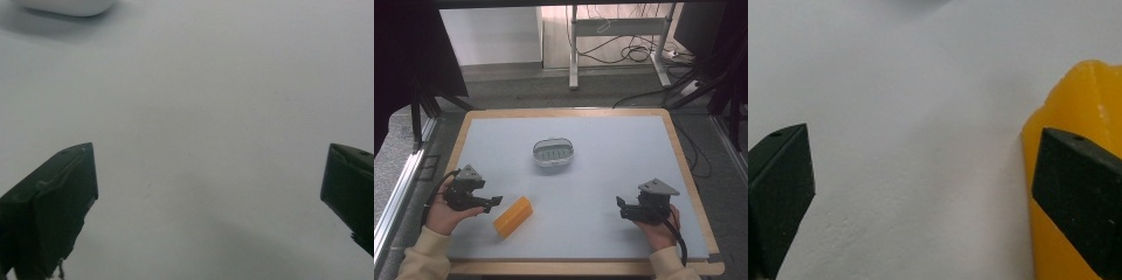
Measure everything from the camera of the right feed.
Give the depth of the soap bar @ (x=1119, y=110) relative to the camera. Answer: 13.3cm.
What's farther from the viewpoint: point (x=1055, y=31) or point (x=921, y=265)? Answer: Point (x=1055, y=31), by depth.
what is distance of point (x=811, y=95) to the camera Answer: About 19.1cm from the camera.
